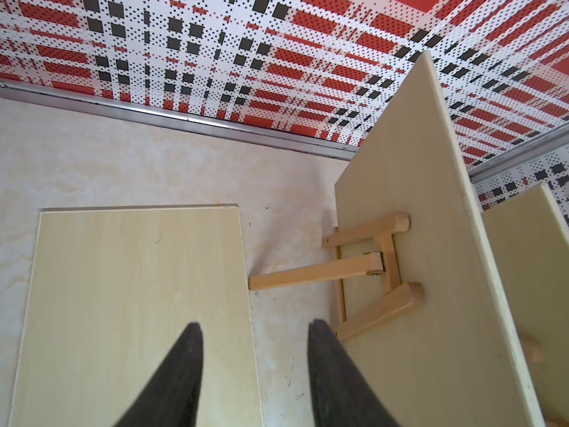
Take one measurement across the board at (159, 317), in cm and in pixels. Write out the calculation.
Real size ≈ 29.8 cm
Edges: (26, 317), (249, 317)
Size in the image = 249 − 26 = 223 px
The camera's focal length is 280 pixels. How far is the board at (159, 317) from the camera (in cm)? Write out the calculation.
Depth = focal length × real size ÷ size in the image = 280 × 29.8 ÷ 223 = 37.4 cm
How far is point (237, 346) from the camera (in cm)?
41.4
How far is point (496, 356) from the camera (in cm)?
17.9
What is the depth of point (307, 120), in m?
0.634
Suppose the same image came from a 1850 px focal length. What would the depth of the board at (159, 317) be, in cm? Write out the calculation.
Depth = focal length × real size ÷ size in the image = 1850 × 29.8 ÷ 223 = 247.2 cm
